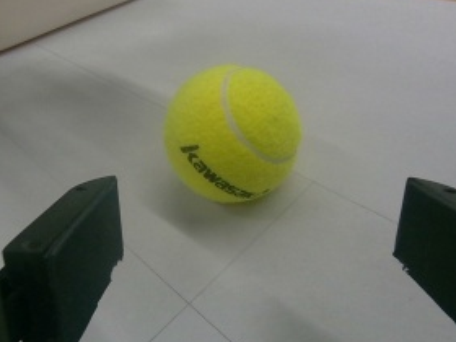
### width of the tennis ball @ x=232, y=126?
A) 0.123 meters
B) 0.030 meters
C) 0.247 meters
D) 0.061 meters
D)

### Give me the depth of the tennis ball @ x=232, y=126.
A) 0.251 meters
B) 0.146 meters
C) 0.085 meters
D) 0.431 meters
B)

